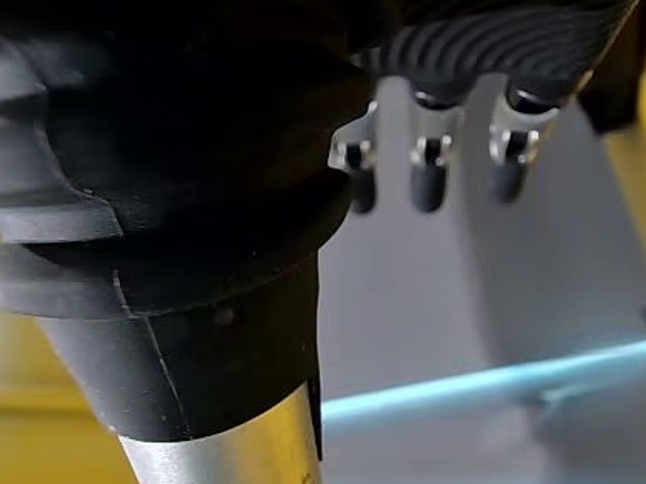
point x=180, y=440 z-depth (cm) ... 7.6
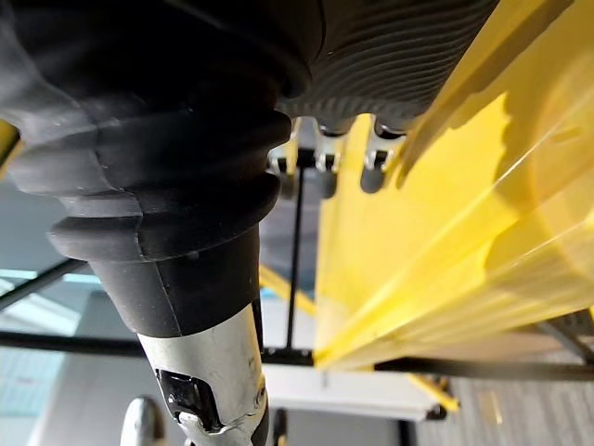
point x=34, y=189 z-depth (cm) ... 5.4
